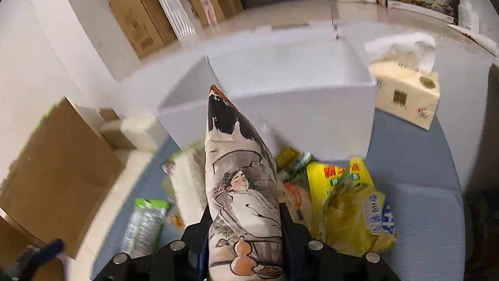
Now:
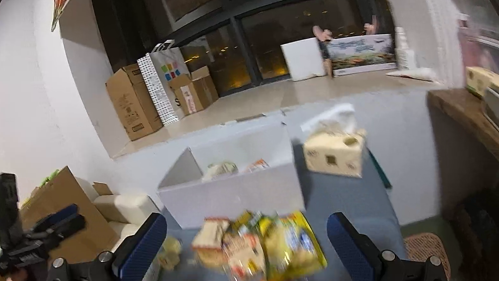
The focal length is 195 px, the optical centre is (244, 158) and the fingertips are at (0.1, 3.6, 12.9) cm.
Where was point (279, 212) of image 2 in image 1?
[333, 155]
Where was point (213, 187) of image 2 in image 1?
[247, 106]
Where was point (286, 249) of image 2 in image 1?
[360, 230]
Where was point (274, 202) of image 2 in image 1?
[329, 138]
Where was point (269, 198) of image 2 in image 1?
[324, 132]
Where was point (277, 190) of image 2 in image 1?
[340, 123]
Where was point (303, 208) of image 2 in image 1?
[365, 156]
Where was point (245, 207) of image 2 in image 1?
[287, 143]
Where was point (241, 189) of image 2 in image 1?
[286, 114]
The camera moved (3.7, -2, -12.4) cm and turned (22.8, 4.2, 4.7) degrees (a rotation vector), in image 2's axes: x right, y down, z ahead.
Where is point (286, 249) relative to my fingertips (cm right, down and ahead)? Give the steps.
In image 1: (360, 230)
Lens distortion: too large to triangulate
Depth by eye ≈ 22.4 cm
Right of the camera ≈ 5.3 cm
Down from the camera ≈ 11.5 cm
Offset = (right, down, depth) - fingertips = (5.3, 11.5, 22.4) - (0.1, 3.6, 12.9) = (5.2, 7.9, 9.5) cm
Would closing now pinch that exact spot? no
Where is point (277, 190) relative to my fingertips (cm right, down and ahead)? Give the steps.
In image 1: (340, 123)
Lens distortion: too large to triangulate
Depth by eye ≈ 33.2 cm
Right of the camera = (x - centre x) × depth / focal length = (277 - 244) × 33.2 / 195 = 5.6 cm
Down from the camera = (y - centre y) × depth / focal length = (190 - 158) × 33.2 / 195 = 5.4 cm
Offset = (right, down, depth) - fingertips = (5.6, 5.4, 33.2) - (0.1, 3.6, 12.9) = (5.5, 1.8, 20.3) cm
Would closing now pinch that exact spot? no
